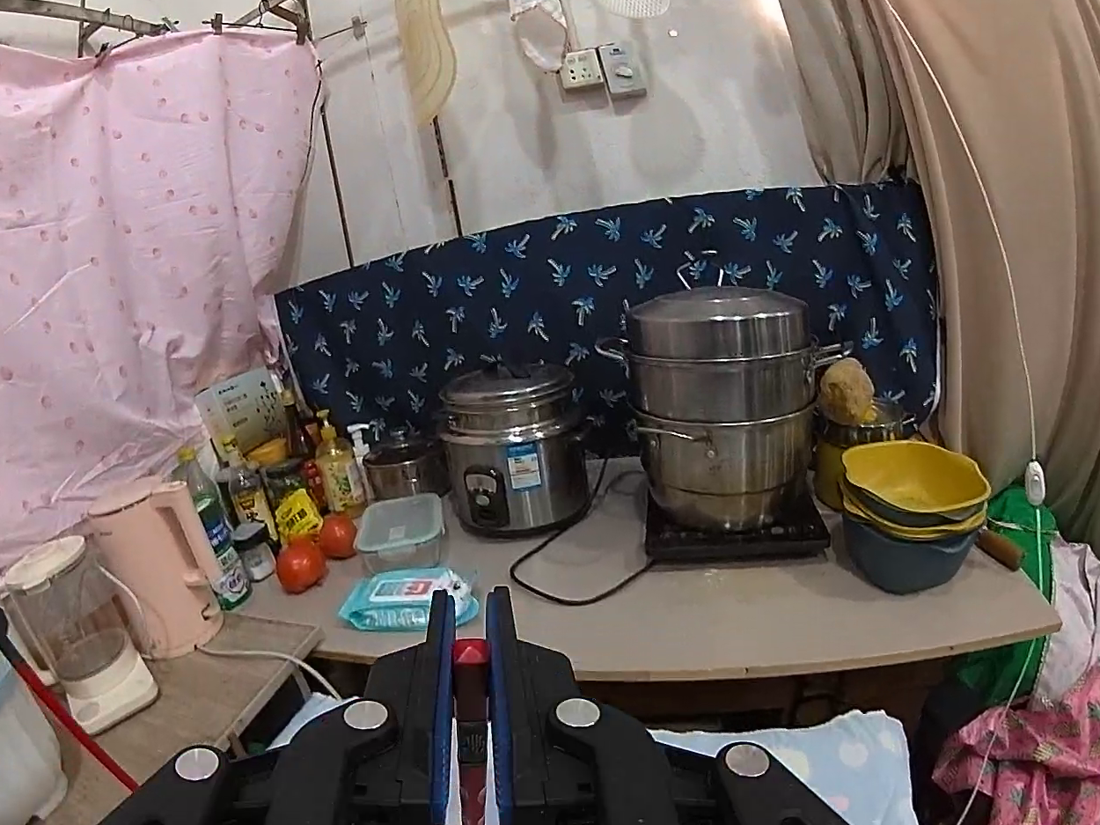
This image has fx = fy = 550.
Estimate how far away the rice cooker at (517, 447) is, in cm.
91.5
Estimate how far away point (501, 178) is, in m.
1.062
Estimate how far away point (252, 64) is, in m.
0.897
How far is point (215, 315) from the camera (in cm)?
103.9
